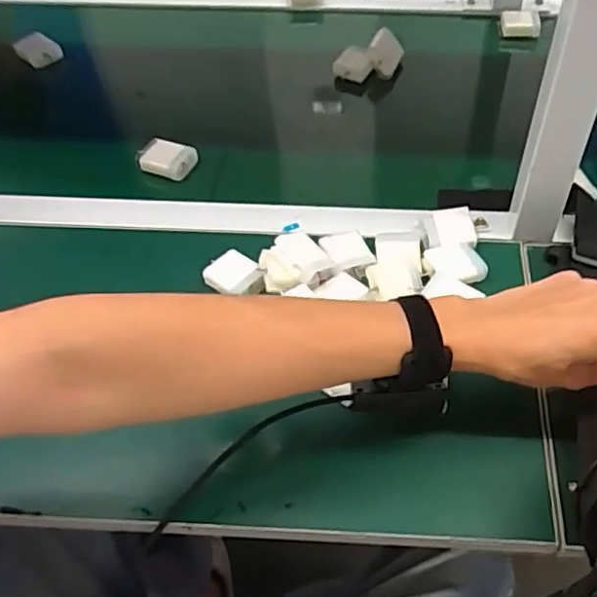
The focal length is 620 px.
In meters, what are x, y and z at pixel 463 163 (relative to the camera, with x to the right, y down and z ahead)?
(0.197, -0.156, 0.731)

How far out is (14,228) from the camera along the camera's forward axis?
26.53 inches

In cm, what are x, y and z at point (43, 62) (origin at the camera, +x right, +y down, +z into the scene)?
(-32.4, -29.8, 87.8)

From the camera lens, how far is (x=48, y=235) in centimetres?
66.8

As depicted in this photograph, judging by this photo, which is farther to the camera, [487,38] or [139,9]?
[139,9]

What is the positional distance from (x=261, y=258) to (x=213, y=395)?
0.22m

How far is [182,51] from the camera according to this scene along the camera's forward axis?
3.026 feet

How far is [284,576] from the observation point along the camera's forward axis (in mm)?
1031

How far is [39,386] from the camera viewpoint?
33.3 cm

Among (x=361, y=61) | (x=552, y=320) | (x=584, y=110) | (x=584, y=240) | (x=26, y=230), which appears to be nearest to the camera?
(x=552, y=320)

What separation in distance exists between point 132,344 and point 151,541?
24.83 inches

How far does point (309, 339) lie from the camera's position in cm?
37.9

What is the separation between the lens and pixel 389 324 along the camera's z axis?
1.328ft

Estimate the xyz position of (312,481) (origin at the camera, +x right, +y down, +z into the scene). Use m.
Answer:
(0.012, 0.141, 0.459)

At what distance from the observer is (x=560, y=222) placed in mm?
600

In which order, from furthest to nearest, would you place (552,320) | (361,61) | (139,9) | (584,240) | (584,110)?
1. (139,9)
2. (361,61)
3. (584,240)
4. (584,110)
5. (552,320)

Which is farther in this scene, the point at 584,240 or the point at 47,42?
the point at 47,42

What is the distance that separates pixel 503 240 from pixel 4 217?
50.9 centimetres

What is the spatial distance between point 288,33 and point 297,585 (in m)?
0.86

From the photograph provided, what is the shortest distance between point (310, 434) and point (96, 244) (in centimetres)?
31.2

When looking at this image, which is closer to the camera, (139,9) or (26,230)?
(26,230)

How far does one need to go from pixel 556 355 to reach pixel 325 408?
0.19m

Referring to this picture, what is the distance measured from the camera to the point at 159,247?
2.121 feet
